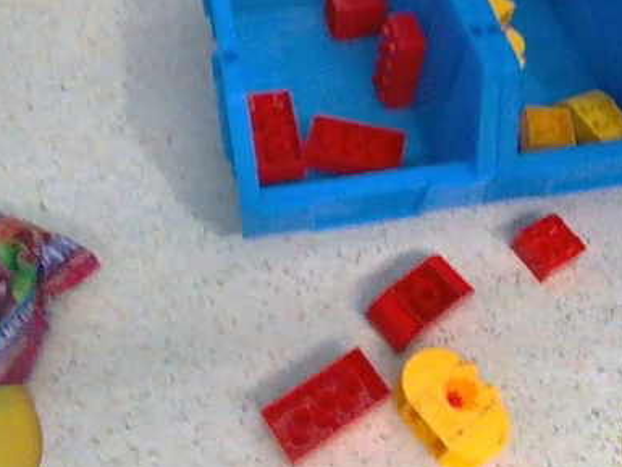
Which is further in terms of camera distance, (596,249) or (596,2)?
(596,2)

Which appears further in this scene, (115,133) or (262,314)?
(115,133)

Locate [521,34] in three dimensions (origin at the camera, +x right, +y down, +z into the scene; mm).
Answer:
(175, -165, 509)

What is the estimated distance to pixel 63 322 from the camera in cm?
37.6

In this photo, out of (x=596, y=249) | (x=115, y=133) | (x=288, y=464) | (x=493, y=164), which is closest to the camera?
(x=288, y=464)

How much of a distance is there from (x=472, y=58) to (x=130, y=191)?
236mm

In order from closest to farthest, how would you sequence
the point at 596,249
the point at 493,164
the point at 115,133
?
the point at 493,164
the point at 596,249
the point at 115,133

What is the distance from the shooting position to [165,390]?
0.36 metres

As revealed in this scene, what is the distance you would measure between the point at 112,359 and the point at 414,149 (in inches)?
9.52

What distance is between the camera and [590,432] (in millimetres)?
356

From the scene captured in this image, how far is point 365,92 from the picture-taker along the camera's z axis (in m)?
0.47

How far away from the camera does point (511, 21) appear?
51.6 cm

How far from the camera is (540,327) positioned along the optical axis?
0.39 metres

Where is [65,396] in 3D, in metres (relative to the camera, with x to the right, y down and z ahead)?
(-0.136, 0.090, 0.355)

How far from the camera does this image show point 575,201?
43.2cm

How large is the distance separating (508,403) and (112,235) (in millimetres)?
262

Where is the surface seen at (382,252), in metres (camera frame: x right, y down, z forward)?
(0.046, 0.012, 0.407)

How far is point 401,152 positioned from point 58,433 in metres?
0.26

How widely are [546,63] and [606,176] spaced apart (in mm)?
136

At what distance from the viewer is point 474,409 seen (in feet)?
1.08

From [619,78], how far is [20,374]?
1.446 feet

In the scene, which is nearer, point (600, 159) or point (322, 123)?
point (600, 159)

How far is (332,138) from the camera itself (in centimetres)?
42.1
